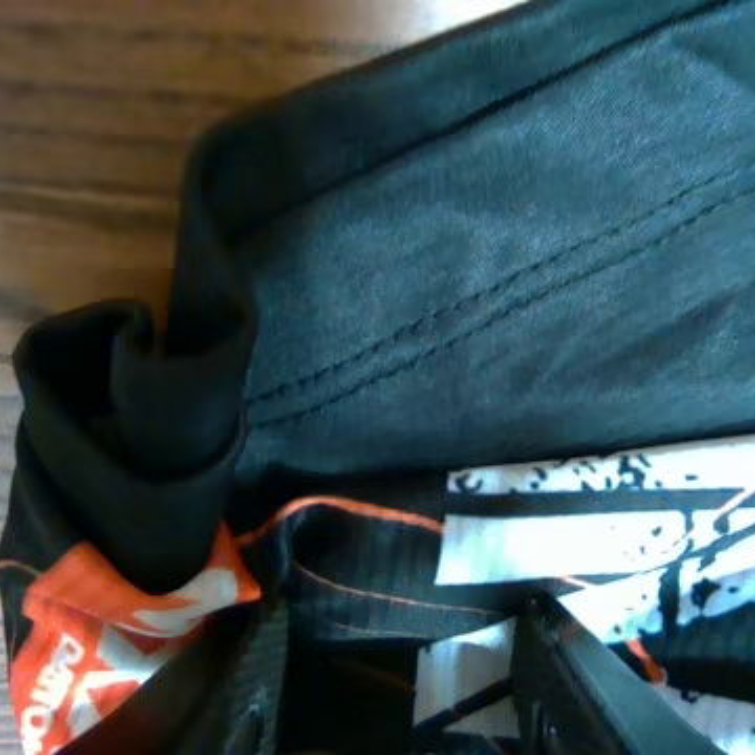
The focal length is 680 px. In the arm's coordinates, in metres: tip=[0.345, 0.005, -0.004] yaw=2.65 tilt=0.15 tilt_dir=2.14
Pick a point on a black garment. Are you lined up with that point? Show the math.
Black garment: at (628, 227)
Where the gripper would land: (397, 620)
Gap right in the image ≈ 0.027 m
Gap up in the image ≈ 0.053 m
Image right, in the arm's axes = (cos(yaw), sin(yaw)) = (cos(2.65), sin(2.65)) = (-0.882, 0.472)
Image up, in the arm's axes = (-sin(yaw), cos(yaw)) = (-0.472, -0.882)
Move = gap right * image right + gap up * image up = 0.027 * (-0.882, 0.472) + 0.053 * (-0.472, -0.882) = (-0.049, -0.034) m
New position = tip + move = (0.345, 0.005) + (-0.049, -0.034) = (0.296, -0.029) m
Length of the move = sqrt((-0.049)^2 + (-0.034)^2) = 0.060 m
Lined up (within 0.02 m)? 0.060 >= 0.02, so no
